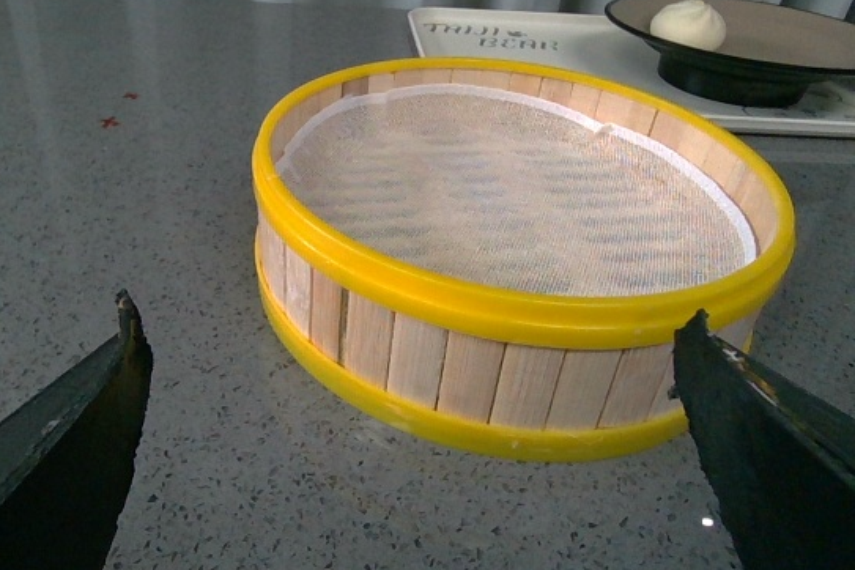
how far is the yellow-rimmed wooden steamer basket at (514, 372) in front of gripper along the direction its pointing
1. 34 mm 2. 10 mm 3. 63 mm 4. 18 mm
3
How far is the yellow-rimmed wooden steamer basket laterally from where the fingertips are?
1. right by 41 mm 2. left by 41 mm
1
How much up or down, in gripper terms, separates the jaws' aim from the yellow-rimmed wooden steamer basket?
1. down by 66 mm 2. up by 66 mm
1
